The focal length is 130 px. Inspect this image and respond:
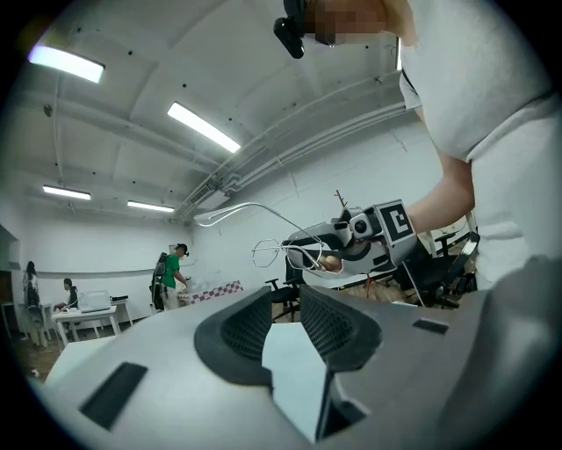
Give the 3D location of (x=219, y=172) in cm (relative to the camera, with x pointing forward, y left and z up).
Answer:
(291.1, 151.9, 120.2)

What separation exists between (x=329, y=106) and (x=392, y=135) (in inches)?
59.22

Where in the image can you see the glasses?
[290, 252]

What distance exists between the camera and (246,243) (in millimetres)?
3154

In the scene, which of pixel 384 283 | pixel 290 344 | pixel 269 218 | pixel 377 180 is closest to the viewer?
pixel 290 344

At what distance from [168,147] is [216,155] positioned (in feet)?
3.428

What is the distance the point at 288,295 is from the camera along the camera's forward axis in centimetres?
169.6

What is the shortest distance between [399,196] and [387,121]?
6.023ft

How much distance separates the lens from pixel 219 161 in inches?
112.03

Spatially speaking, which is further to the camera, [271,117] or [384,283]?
[271,117]

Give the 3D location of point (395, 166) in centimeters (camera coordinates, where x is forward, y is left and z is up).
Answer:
(206.4, -223.4, 111.8)

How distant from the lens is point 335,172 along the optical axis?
2.573m

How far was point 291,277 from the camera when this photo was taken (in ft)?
7.033

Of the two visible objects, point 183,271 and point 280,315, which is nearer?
point 280,315

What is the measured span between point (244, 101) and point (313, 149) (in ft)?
5.196

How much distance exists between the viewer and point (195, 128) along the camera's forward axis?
4.376 ft

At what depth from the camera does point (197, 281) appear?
6.009ft

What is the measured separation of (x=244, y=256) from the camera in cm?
311.8
